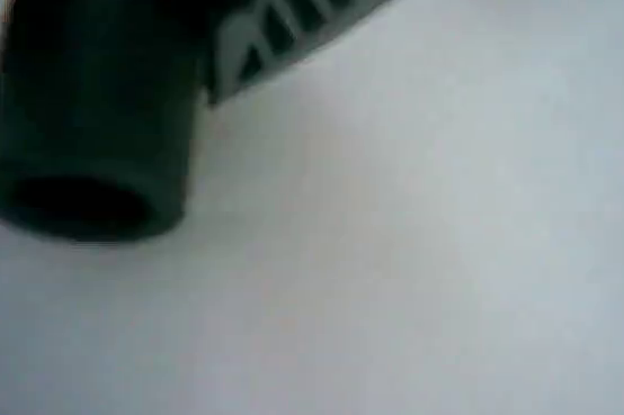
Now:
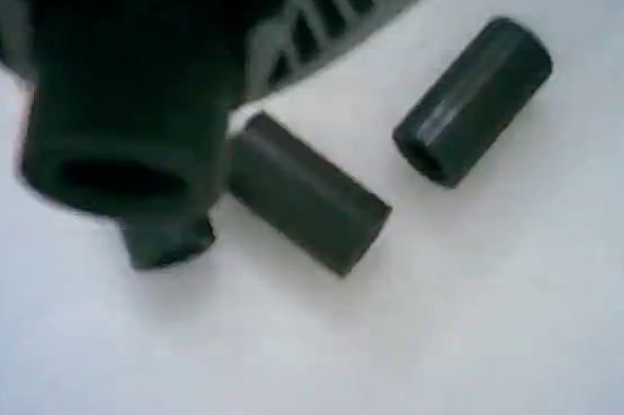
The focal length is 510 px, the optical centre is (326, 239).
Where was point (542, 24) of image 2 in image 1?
out of view
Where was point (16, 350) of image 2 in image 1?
out of view
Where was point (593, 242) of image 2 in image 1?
out of view
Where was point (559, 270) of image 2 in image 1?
out of view
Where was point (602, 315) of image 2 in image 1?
out of view
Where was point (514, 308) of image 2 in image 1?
out of view
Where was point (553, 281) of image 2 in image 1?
out of view
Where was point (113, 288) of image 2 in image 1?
out of view
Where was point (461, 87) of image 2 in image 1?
out of view
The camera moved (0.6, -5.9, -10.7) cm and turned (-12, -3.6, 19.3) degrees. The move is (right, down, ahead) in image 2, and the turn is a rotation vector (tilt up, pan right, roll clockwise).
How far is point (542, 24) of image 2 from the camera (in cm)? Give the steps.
In image 1: out of view, so can't triangulate
Estimated depth ≈ 15.8 cm
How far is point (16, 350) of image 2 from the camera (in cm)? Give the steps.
In image 1: out of view, so can't triangulate
Estimated depth ≈ 16.5 cm
